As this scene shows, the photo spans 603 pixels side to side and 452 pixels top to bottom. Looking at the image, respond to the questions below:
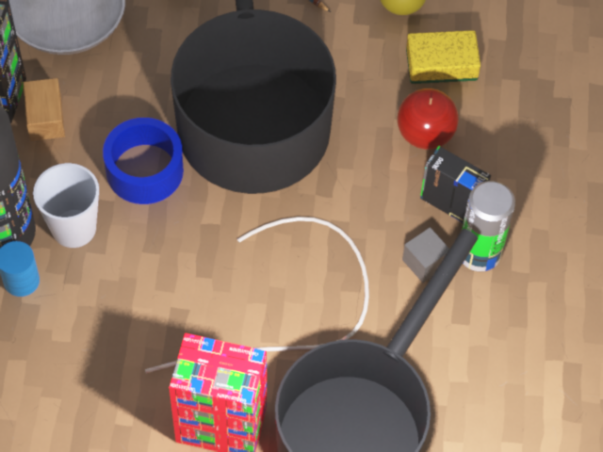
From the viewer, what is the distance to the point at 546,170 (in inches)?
81.92

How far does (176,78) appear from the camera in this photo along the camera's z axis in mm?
2035

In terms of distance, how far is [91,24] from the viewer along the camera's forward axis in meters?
2.171

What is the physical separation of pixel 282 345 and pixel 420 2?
1.667 feet

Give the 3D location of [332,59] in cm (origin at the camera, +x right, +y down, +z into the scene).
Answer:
(3.7, -20.2, 201.7)

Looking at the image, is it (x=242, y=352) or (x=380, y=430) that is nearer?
(x=242, y=352)

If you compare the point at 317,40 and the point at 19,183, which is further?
the point at 317,40

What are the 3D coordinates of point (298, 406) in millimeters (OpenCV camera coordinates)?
(-4, 208, 1916)

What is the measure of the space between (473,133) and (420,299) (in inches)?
12.58

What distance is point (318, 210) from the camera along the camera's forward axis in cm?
204.7

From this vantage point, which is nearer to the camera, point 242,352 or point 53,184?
point 242,352

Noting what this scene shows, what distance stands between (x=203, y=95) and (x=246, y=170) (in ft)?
0.536

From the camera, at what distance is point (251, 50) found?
211.8 centimetres

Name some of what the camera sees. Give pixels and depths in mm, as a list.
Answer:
- pot [253, 99]: 2119 mm

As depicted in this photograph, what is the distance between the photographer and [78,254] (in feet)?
6.596

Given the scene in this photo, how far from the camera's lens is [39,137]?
82.00 inches

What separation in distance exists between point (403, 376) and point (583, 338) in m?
0.243

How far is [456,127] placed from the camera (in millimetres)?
2062
